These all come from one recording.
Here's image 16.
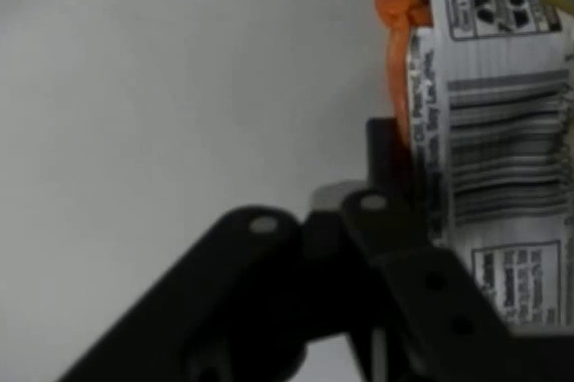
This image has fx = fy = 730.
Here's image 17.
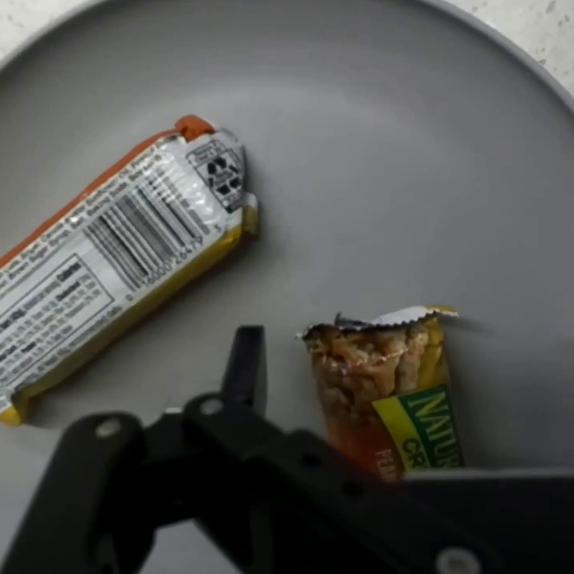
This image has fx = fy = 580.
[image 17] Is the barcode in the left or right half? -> Left
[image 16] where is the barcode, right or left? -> Right
